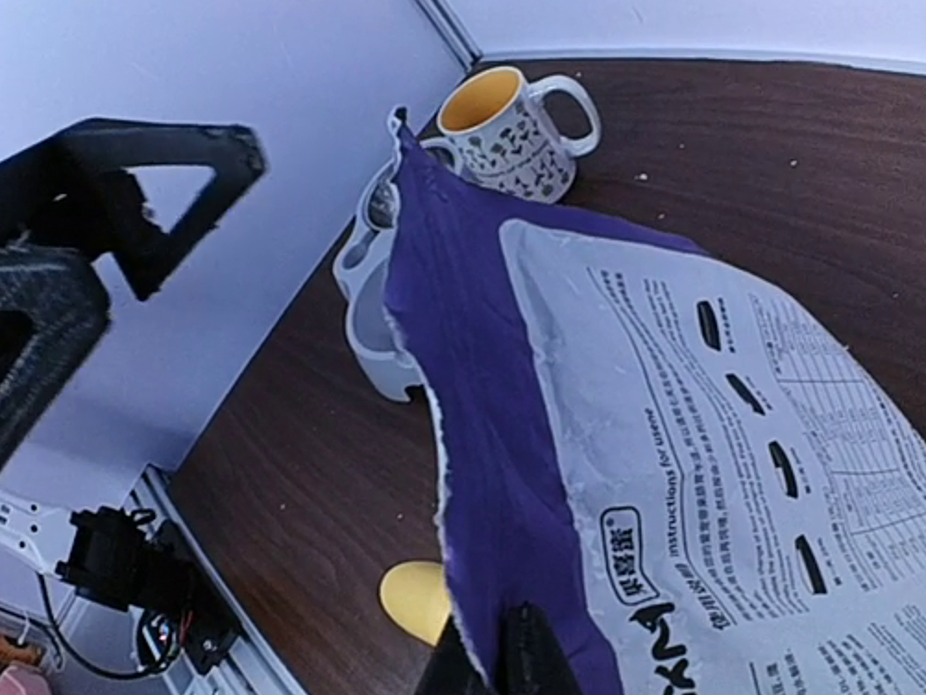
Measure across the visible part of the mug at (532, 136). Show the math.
Actual size ≈ 13.0 cm
Opposite edges: (455, 92), (575, 161)
Apparent size = √((575 - 455)² + (161 - 92)²) = 138 px
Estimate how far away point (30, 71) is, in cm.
50.6
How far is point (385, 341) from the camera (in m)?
0.563
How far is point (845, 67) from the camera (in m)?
0.498
